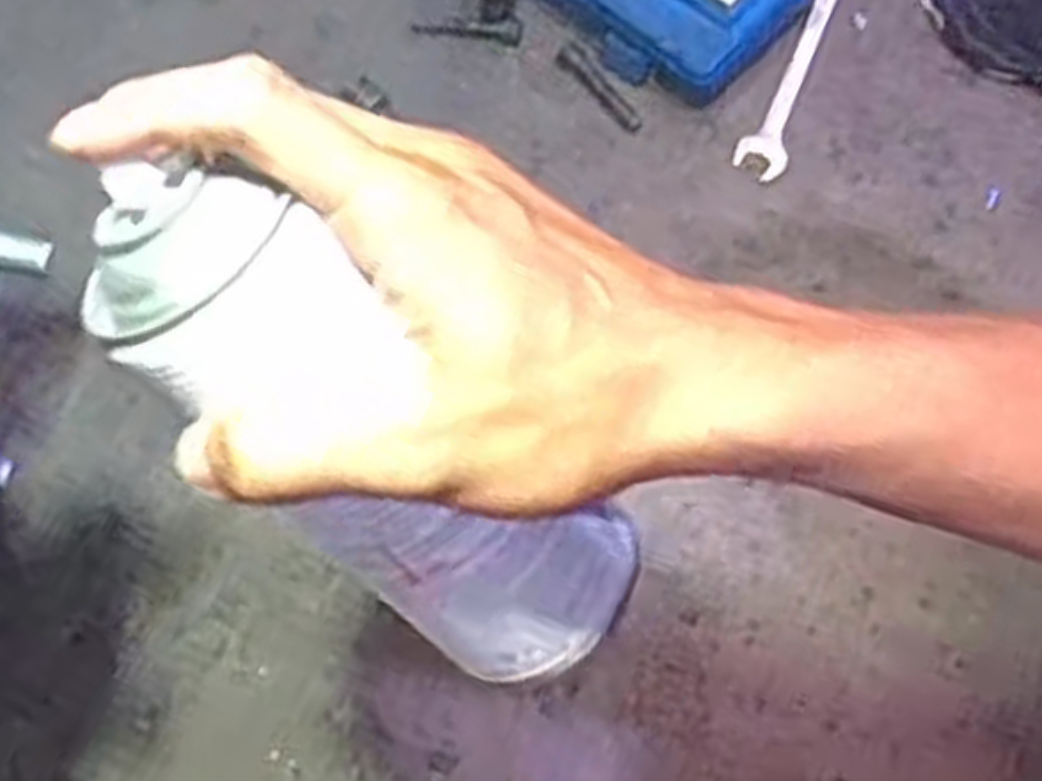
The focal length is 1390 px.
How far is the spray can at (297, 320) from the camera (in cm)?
34.0
